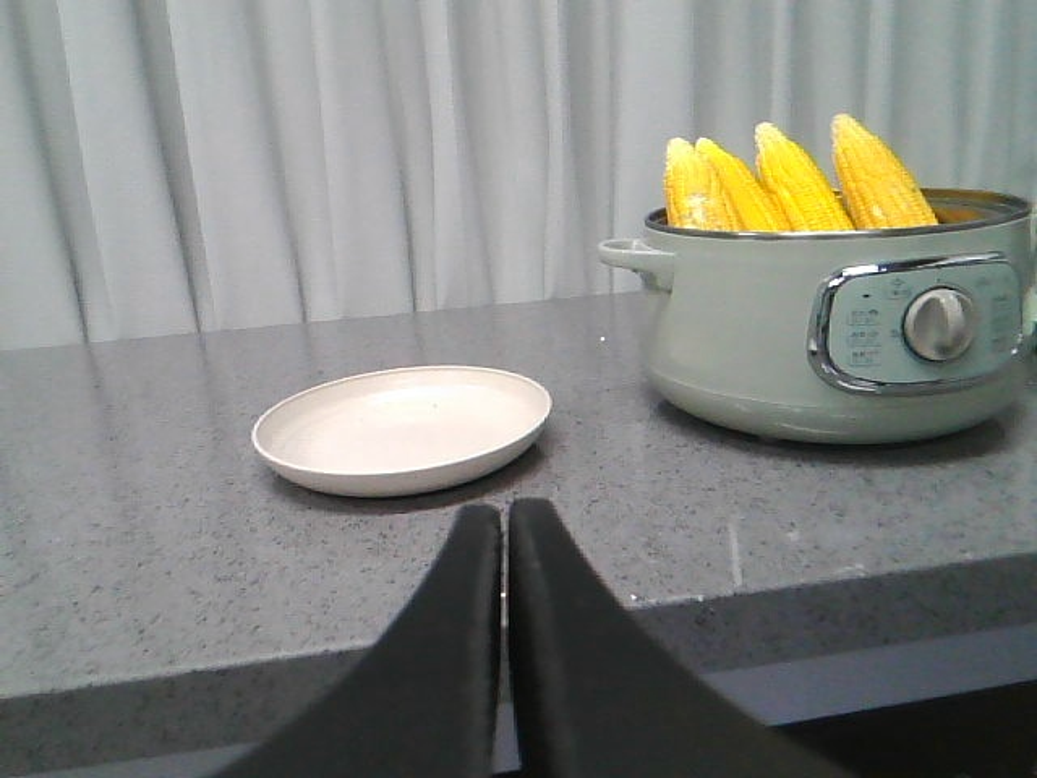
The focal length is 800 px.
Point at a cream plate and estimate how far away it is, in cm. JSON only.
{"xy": [402, 425], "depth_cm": 57.0}
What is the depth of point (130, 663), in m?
0.35
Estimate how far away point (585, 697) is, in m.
0.07
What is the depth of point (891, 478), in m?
0.45
